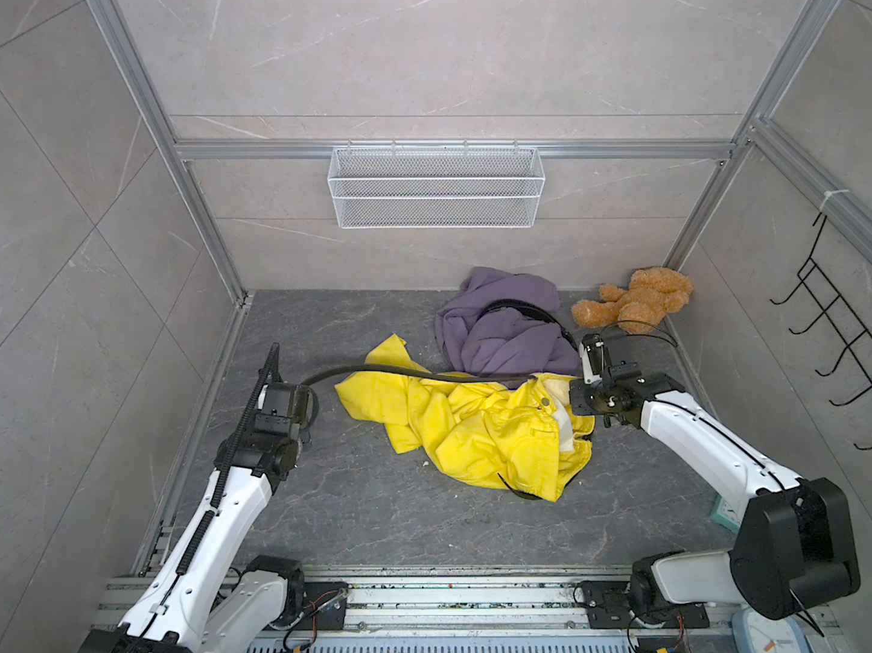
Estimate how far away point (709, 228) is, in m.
1.06
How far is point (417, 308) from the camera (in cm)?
119.7
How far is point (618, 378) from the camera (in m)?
0.68
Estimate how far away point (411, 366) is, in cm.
106.1
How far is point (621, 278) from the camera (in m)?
1.23
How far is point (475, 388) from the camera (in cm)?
97.4
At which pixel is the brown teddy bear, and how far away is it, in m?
(652, 295), 1.109 m
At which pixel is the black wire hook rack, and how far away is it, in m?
(816, 287), 0.786 m
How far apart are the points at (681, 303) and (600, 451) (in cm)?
41.3
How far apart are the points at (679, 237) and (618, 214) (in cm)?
18.9
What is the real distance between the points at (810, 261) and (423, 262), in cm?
80.3
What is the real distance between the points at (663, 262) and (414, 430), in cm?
82.6
